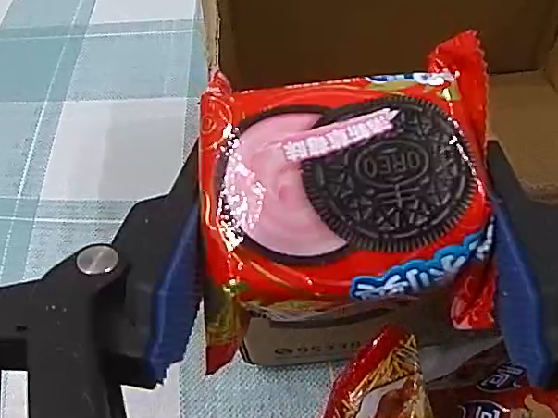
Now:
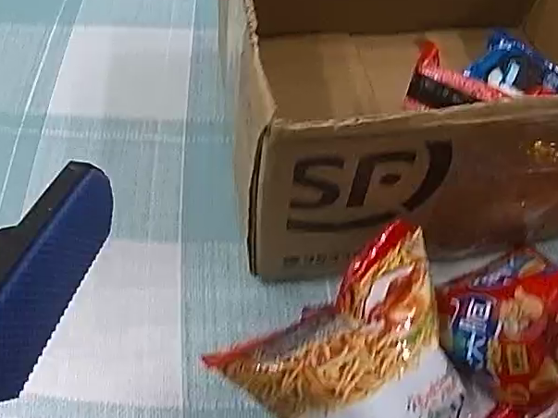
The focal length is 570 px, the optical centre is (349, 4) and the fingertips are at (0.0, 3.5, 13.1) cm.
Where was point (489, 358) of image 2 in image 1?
out of view
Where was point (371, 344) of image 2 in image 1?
out of view
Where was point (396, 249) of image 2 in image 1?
[387, 359]
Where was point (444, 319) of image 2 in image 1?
out of view
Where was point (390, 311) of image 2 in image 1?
out of view
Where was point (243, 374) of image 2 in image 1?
out of view
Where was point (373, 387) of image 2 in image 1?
out of view
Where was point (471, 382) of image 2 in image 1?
out of view
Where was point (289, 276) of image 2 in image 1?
[288, 363]
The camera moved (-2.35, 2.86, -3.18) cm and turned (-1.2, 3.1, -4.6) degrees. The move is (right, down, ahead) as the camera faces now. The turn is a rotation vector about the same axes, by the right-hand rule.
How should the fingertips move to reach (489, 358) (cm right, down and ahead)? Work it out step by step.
Same point in image 1: out of view, so can't triangulate
Estimated depth ≈ 20.1 cm
Right of the camera ≈ 5.9 cm
Down from the camera ≈ 14.9 cm
From the fingertips = (right, down, depth) − fingertips = (5.9, 14.9, 20.1) − (0.0, 3.5, 13.1) = (5.9, 11.4, 7.0) cm
If I closed now, would that point be between the fingertips? no
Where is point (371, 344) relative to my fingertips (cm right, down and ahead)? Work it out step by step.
Same point in image 1: out of view, so can't triangulate
Estimated depth ≈ 17.6 cm
Right of the camera ≈ 0.8 cm
Down from the camera ≈ 12.1 cm
From the fingertips = (right, down, depth) − fingertips = (0.8, 12.1, 17.6) − (0.0, 3.5, 13.1) = (0.8, 8.6, 4.5) cm
If I closed now, would that point be between the fingertips? no
